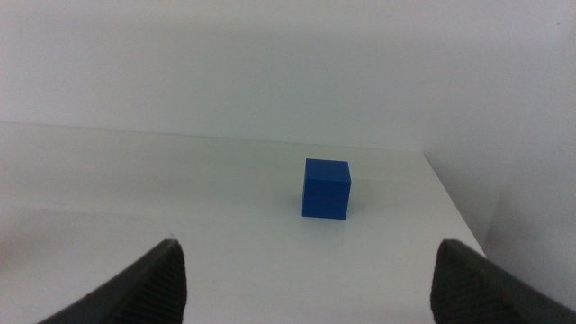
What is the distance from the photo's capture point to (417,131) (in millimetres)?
645

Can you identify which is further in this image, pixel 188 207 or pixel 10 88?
pixel 10 88

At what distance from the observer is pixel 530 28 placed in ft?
1.872

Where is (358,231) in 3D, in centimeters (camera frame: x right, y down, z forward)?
(7.9, 7.9, 45.5)

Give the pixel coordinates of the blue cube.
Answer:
[326, 188]

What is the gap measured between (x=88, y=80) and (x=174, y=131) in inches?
5.73

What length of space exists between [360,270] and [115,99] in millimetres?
460

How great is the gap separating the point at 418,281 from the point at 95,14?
1.784 ft

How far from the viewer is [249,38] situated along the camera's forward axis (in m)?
0.588

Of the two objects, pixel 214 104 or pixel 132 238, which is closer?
pixel 132 238

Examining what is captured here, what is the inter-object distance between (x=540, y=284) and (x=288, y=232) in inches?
14.91

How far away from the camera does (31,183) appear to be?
47.8 cm

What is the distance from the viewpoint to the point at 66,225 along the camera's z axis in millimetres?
417

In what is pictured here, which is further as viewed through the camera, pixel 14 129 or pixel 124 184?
pixel 14 129

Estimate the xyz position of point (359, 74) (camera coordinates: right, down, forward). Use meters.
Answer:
(0.106, -0.129, 0.607)

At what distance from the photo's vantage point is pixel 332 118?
0.639m

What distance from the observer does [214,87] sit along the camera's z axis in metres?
0.622

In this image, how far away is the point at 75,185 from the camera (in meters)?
0.482
